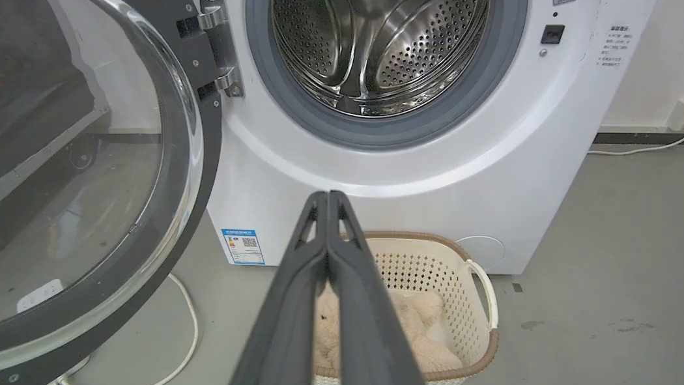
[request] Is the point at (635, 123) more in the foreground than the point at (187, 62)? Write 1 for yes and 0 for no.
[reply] 0
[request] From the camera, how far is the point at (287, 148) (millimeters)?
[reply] 509
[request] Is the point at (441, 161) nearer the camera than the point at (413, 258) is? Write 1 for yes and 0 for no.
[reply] 1
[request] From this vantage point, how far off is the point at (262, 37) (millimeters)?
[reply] 402
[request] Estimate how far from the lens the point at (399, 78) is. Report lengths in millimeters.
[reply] 726
